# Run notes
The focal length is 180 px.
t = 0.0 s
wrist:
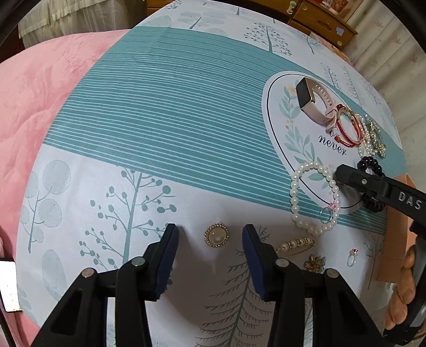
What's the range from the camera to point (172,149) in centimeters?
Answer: 14.1
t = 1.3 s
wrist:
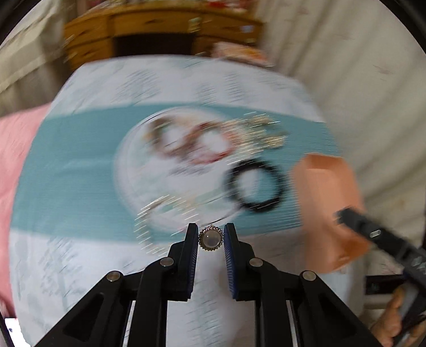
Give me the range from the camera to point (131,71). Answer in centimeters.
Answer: 32.2
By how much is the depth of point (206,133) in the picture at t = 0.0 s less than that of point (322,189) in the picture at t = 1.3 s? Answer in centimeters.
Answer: 12.3
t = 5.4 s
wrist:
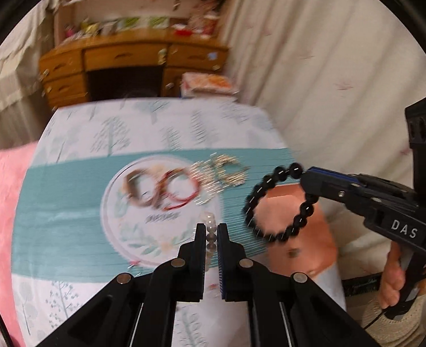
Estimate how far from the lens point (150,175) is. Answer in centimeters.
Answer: 30.2
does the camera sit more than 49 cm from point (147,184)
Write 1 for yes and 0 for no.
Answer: 0
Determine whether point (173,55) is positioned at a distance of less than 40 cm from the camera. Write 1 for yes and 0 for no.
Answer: 0
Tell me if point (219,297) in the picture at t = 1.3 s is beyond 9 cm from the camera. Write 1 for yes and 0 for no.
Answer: 1
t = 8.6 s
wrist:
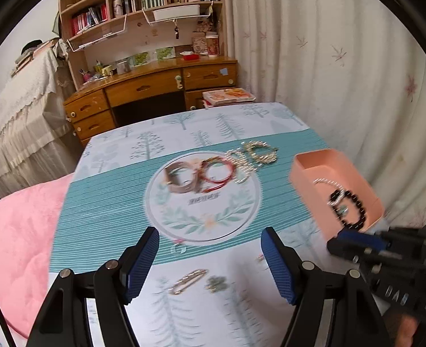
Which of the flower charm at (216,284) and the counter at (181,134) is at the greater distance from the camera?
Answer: counter
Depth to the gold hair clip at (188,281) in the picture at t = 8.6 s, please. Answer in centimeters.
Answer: 19.1
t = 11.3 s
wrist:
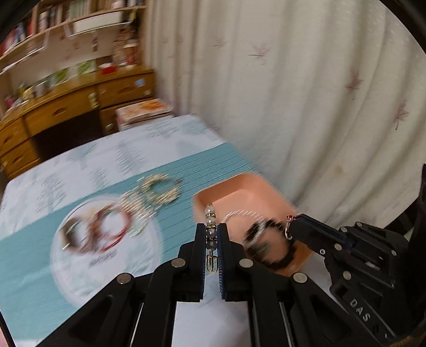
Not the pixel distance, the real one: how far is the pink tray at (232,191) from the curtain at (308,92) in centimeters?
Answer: 25.9
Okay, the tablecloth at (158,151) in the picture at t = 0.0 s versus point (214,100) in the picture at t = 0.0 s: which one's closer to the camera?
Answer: tablecloth at (158,151) in the picture at t = 0.0 s
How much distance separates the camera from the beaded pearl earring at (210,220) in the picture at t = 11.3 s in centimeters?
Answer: 12.5
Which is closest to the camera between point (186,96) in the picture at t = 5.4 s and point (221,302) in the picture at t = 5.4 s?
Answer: point (221,302) in the picture at t = 5.4 s
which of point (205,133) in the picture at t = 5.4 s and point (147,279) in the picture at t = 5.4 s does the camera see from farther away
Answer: point (205,133) in the picture at t = 5.4 s
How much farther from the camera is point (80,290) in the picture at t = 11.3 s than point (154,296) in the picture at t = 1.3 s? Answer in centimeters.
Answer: 9.8
